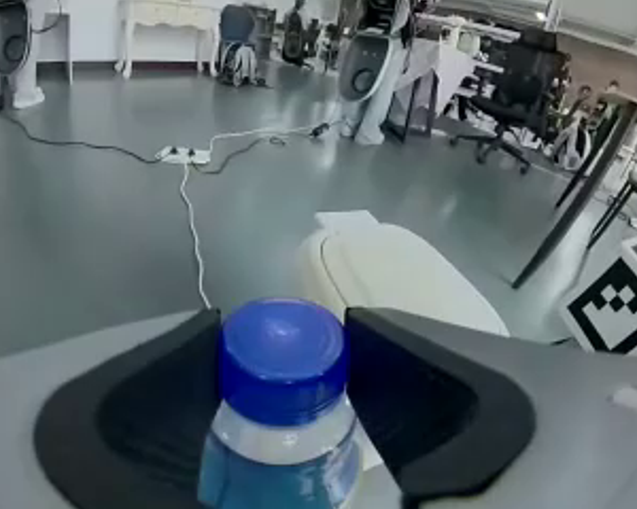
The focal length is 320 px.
**Question:** how far away is point [156, 187] from the camera in this shot
I need it in cm. Roughly is fine. Spell it out.
**Answer:** One hundred fifteen centimetres

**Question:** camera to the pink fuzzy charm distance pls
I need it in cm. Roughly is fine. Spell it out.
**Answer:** Can't see any pink fuzzy charm

**Question:** Is point [370, 155] less than 100 centimetres from the camera? True or false?
**Answer:** False

**Question:** Where in the image can you see the power strip?
**Answer:** [181, 153]

